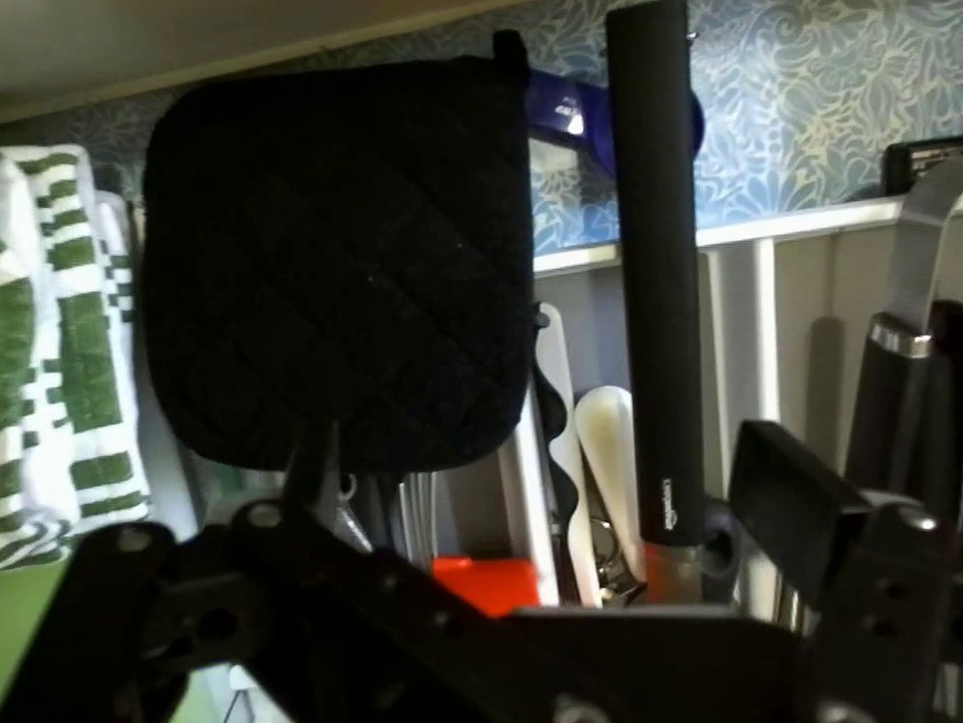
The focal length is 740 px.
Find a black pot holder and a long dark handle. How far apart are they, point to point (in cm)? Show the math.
Black pot holder: pixel (340, 262), depth ≈ 29.5 cm
Long dark handle: pixel (656, 271), depth ≈ 28.5 cm
Difference across the image ≈ 12.3 cm
Depth difference = 29.5 - 28.5 = 1.0 cm
Distance = √(difference across the image² + depth difference²) = √(12.3² + 1.0²) = 12.3 cm
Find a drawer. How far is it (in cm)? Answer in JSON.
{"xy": [801, 119], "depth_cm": 31.9}
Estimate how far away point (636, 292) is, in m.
0.292
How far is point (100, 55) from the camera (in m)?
0.274
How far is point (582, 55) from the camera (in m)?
0.320
